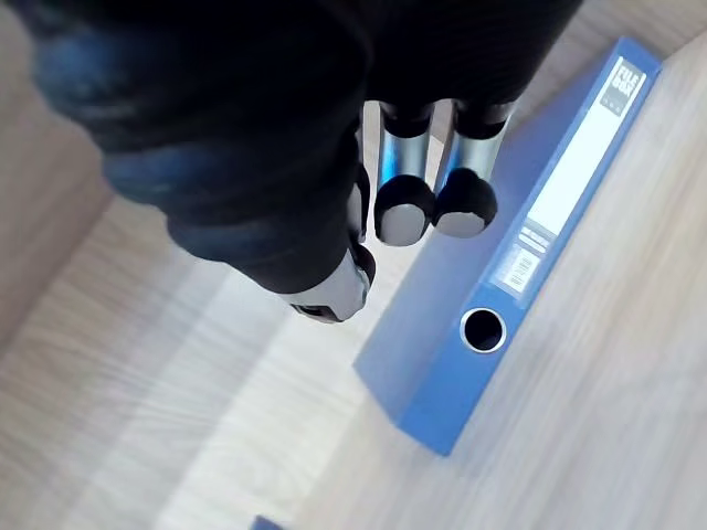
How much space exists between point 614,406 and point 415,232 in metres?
0.119

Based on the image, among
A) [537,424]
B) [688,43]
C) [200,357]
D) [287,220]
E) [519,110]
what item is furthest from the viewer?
[200,357]

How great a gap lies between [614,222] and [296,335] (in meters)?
0.330

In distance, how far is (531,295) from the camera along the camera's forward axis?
22.9cm

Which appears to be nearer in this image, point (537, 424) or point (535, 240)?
point (537, 424)

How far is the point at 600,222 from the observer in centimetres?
21.1

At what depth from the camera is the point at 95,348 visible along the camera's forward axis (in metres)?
0.396

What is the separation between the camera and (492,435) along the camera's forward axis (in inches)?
8.21

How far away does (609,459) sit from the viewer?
0.438 feet

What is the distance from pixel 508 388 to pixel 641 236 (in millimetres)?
114

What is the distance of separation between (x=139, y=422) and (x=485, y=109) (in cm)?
46.3

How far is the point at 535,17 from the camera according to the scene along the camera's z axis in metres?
0.064

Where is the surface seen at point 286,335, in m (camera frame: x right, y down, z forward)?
(-0.072, 0.071, 0.416)

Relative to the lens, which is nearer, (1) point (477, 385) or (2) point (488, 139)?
(2) point (488, 139)

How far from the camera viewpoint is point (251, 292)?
16.42 inches

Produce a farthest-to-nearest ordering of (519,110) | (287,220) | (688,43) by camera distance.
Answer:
(519,110), (688,43), (287,220)

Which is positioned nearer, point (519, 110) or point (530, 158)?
point (530, 158)

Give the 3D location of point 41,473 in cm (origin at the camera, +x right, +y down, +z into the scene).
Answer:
(-35.2, 22.7, 37.8)

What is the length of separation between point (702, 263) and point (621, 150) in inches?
5.01

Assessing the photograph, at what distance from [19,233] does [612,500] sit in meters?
0.429

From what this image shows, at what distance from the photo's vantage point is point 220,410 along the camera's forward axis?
15.72 inches

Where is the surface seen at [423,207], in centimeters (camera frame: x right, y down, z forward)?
(2.7, -2.4, 11.3)

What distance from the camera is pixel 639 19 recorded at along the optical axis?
0.212m
